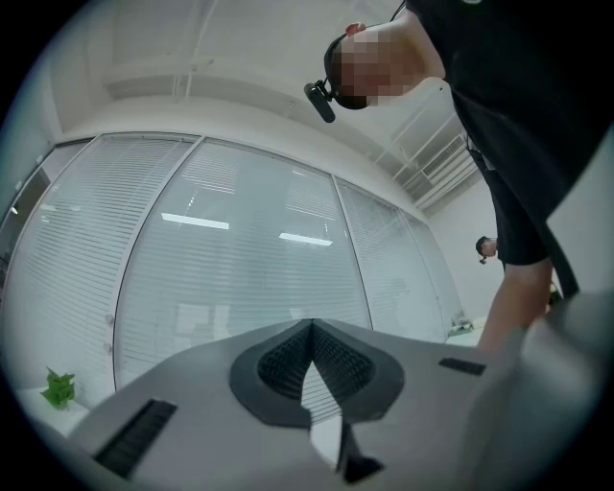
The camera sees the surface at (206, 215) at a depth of 21.5 inches.
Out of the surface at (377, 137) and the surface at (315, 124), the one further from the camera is the surface at (377, 137).
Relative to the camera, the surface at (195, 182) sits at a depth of 22.5 inches.
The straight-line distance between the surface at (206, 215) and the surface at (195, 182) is 8.3 inches.
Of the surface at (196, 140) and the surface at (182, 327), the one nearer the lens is the surface at (182, 327).
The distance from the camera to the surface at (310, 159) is 42.5 inches.
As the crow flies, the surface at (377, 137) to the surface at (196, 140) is 91.5 inches.
